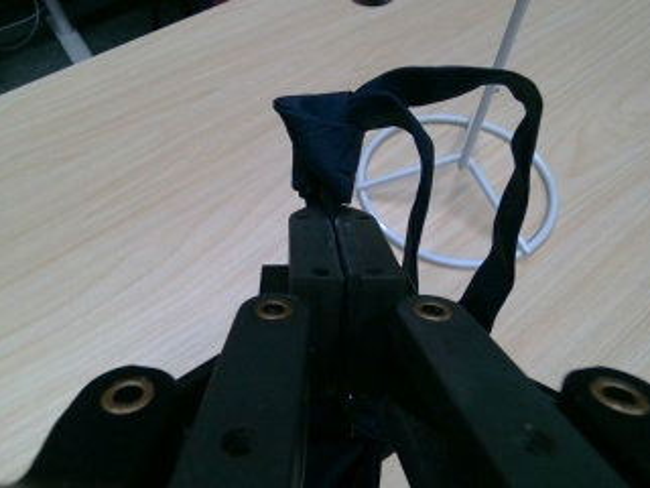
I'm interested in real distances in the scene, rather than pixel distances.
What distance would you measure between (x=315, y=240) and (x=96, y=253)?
0.241 metres

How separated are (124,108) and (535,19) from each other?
39.2cm

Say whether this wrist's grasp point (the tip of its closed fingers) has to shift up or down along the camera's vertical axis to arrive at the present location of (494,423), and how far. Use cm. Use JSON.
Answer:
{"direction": "down", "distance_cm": 2.0}

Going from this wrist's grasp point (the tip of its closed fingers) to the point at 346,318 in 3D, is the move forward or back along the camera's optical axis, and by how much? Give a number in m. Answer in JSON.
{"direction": "back", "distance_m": 0.023}

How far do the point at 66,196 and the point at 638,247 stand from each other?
0.397m

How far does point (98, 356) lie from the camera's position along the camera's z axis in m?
0.250

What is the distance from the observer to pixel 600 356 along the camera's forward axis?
25.7 cm

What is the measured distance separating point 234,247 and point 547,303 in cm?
19.9

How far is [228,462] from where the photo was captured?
1.87 inches

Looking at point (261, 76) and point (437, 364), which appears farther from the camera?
point (261, 76)

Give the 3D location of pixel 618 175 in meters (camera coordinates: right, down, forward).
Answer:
(0.211, -0.049, 0.329)

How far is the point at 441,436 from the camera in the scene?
0.062 meters

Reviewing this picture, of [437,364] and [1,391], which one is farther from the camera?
[1,391]

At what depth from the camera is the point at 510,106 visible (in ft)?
1.208

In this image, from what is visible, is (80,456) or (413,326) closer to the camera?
(80,456)

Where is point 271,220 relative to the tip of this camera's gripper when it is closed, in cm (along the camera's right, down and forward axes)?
(-4.1, -1.8, 19.2)

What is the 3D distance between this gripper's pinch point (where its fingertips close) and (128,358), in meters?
0.193

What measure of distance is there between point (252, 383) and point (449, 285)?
0.236 metres

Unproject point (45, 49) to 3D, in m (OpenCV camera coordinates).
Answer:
(-0.980, -0.681, 1.480)

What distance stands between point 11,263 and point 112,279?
0.074 metres

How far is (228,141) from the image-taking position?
0.345 m

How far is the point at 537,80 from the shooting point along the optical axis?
0.385 meters

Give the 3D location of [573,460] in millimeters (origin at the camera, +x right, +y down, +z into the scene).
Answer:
(27, 24, 49)

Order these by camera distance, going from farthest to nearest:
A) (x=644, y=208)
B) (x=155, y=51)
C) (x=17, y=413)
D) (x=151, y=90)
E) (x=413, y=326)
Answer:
(x=155, y=51) → (x=151, y=90) → (x=644, y=208) → (x=17, y=413) → (x=413, y=326)

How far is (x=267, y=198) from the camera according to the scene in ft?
1.031

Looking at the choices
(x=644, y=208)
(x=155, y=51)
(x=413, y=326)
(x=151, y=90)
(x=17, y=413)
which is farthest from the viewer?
(x=155, y=51)

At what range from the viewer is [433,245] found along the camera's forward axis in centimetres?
29.4
